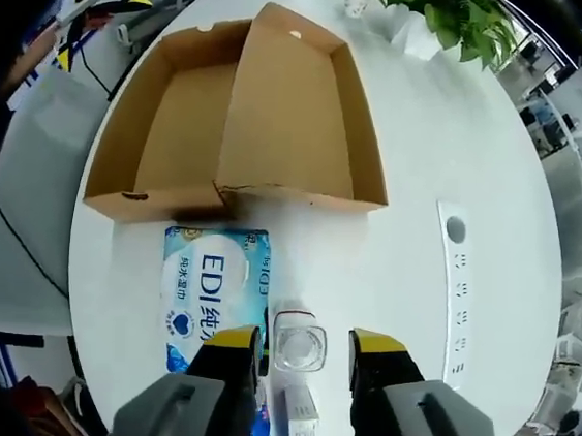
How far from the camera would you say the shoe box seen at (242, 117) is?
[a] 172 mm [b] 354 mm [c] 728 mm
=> a
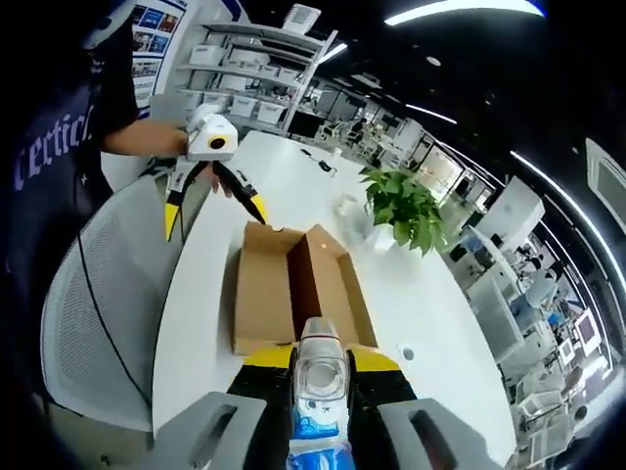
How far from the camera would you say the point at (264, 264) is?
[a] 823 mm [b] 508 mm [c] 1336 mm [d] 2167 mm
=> b
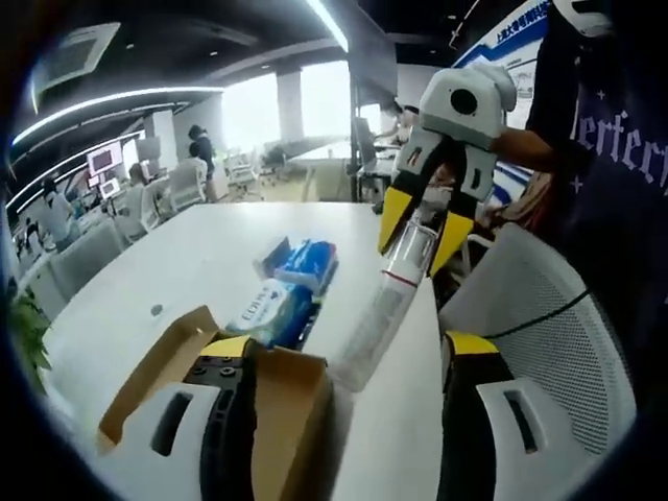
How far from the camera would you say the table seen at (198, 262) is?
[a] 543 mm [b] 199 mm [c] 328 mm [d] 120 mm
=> a
